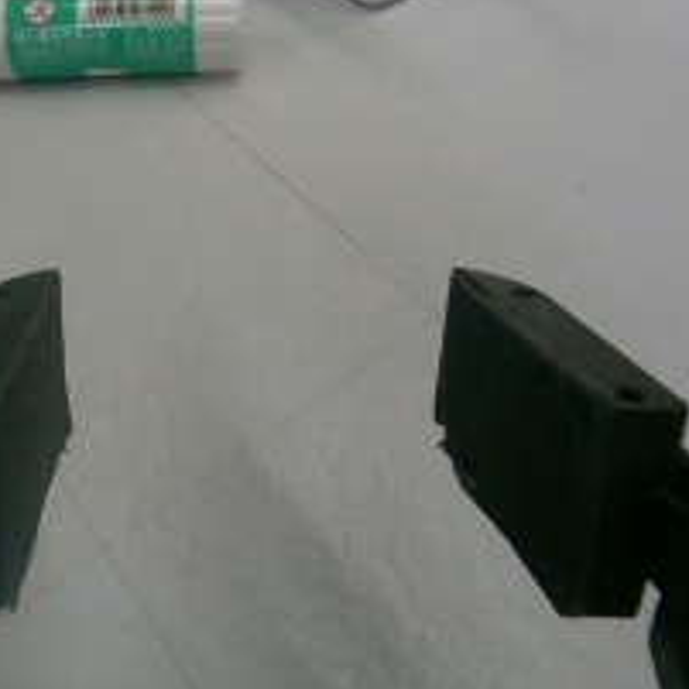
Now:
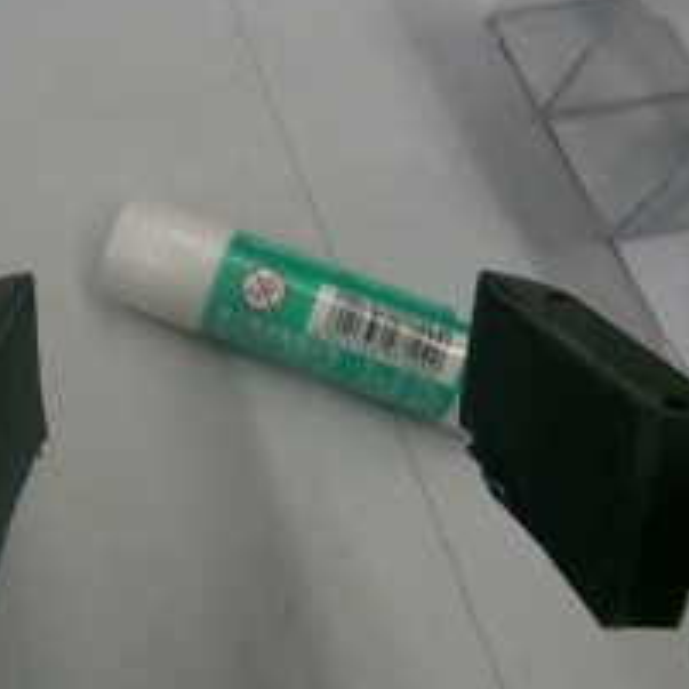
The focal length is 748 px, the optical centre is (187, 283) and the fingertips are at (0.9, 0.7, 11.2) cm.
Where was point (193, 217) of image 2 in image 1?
out of view
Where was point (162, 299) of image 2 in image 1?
out of view
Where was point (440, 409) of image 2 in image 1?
[189, 47]
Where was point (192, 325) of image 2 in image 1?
[9, 74]
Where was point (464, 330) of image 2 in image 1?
out of view
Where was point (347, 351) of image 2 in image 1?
[110, 28]
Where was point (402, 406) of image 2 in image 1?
[170, 64]
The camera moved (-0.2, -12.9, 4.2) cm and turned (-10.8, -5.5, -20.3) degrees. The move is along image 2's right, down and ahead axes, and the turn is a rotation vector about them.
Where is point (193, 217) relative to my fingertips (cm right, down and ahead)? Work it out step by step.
Same point in image 1: out of view, so can't triangulate
Estimated depth ≈ 17.1 cm
Right of the camera = (x - centre x) × depth / focal length = (193 - 187) × 17.1 / 748 = 0.1 cm
Down from the camera = (y - centre y) × depth / focal length = (217 - 283) × 17.1 / 748 = -1.5 cm
Offset = (right, down, depth) - fingertips = (0.1, -1.5, 17.1) - (0.9, 0.7, 11.2) = (-0.8, -2.2, 5.9) cm
If I closed now, would that point be between the fingertips? no
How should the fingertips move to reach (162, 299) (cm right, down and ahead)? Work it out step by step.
Same point in image 1: out of view, so can't triangulate
Estimated depth ≈ 16.8 cm
Right of the camera = (x - centre x) × depth / focal length = (162 - 187) × 16.8 / 748 = -0.6 cm
Down from the camera = (y - centre y) × depth / focal length = (299 - 283) × 16.8 / 748 = 0.4 cm
Offset = (right, down, depth) - fingertips = (-0.6, 0.4, 16.8) - (0.9, 0.7, 11.2) = (-1.5, -0.3, 5.6) cm
If I closed now, would that point be between the fingertips? no
